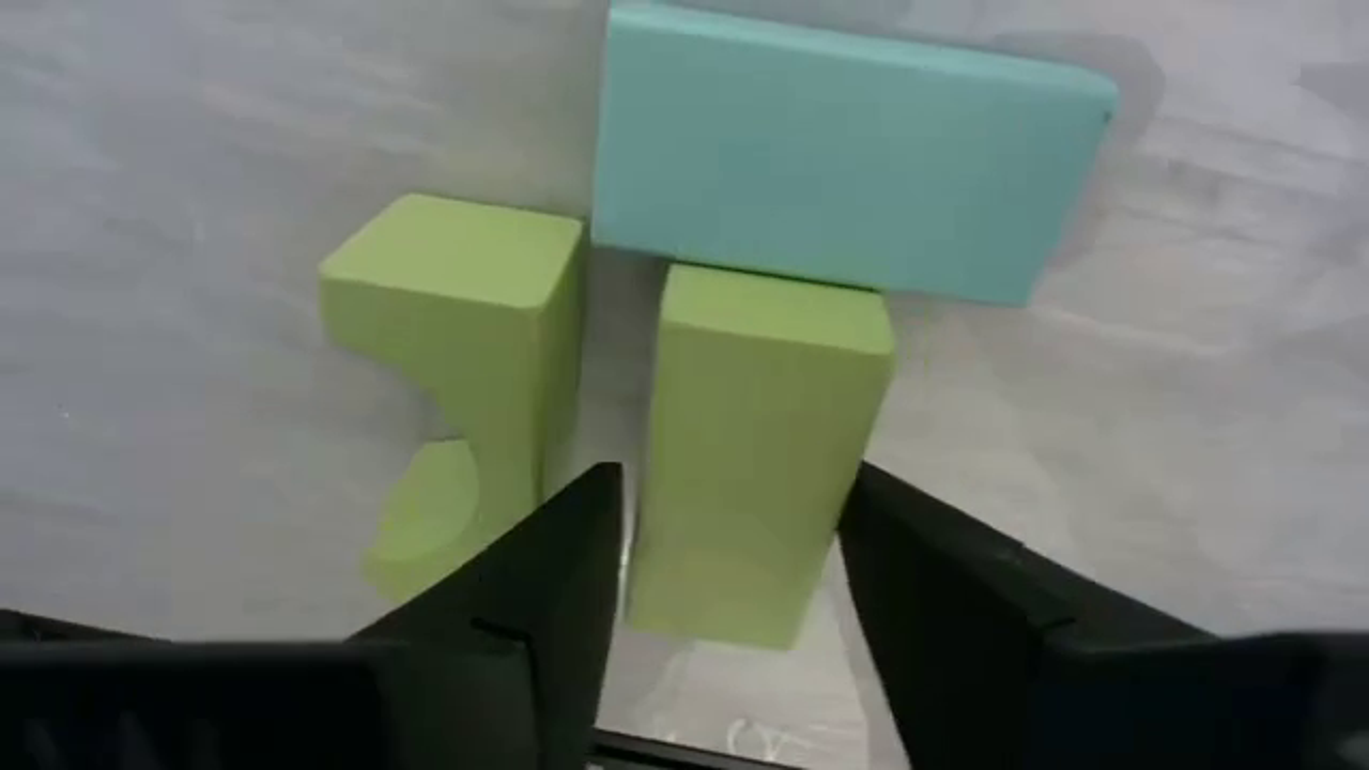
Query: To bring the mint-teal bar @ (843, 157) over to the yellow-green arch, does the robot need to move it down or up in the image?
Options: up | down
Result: down
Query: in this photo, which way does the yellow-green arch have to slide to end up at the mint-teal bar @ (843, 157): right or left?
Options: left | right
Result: right
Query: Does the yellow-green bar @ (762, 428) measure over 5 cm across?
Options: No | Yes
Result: No
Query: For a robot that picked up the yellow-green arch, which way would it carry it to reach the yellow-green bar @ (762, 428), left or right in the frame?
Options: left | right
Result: right
